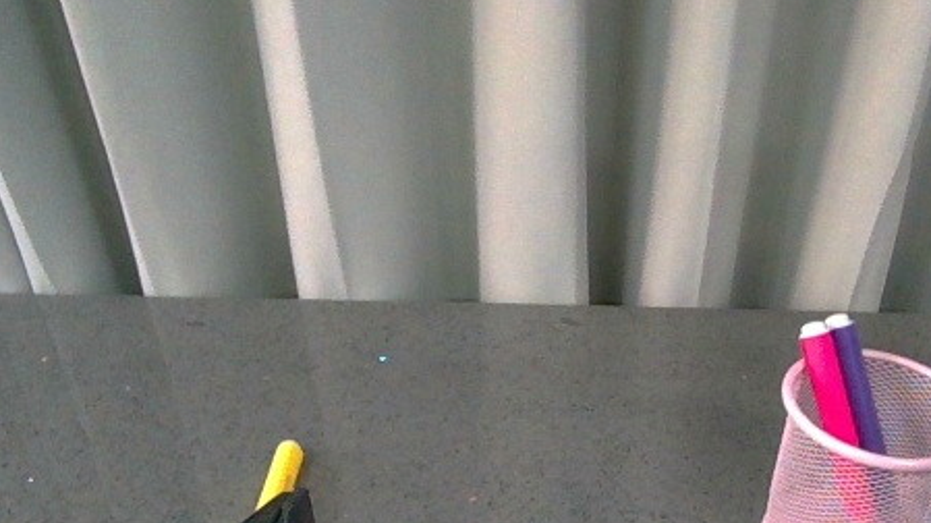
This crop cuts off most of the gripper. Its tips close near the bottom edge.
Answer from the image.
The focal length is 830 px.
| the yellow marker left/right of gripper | left |
